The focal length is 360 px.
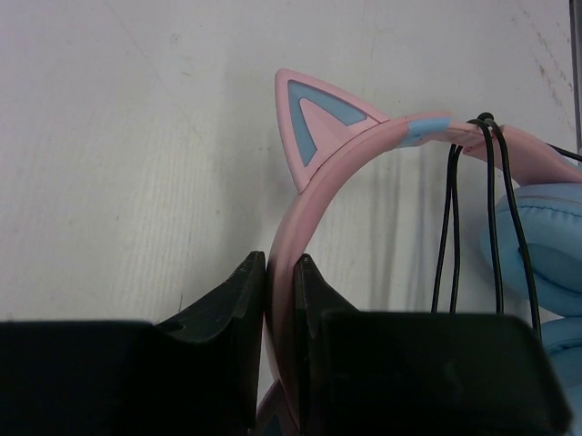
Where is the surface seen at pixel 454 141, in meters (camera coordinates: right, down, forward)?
(0.079, -0.040, 0.174)

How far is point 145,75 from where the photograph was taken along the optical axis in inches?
7.72

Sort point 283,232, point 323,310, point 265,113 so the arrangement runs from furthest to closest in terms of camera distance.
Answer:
point 265,113, point 283,232, point 323,310

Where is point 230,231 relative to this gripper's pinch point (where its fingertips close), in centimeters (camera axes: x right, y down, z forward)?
(-2.9, -1.2, 4.6)

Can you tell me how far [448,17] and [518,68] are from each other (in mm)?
68

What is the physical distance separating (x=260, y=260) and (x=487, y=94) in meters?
0.23

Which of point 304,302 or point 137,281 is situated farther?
point 137,281

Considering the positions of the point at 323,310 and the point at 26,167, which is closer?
the point at 323,310

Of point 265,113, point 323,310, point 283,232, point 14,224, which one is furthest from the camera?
point 265,113

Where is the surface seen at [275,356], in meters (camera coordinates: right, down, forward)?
(-0.006, 0.047, 0.125)

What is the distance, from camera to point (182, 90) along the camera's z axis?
0.657ft

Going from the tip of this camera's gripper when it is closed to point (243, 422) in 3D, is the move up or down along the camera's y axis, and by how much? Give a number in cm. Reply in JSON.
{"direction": "down", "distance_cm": 3.2}

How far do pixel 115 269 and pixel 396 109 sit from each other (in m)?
0.20

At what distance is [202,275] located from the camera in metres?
0.19

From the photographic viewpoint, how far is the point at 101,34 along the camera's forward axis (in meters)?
0.19

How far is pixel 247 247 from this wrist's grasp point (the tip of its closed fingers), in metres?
0.05

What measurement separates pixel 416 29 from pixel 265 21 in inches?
4.29

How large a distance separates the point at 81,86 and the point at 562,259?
0.26 meters

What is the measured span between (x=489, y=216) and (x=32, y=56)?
10.04 inches

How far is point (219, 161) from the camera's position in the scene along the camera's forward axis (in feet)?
0.65

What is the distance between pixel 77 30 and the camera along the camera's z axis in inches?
7.50

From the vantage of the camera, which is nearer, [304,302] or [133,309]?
[304,302]

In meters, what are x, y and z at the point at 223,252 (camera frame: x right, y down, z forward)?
(-0.038, 0.016, 0.192)

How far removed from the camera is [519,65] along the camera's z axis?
27.0cm

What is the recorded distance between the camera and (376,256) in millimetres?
215

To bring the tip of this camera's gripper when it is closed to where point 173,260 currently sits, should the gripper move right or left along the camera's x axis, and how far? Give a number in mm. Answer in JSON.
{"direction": "left", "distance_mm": 57}

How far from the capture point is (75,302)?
0.17 meters
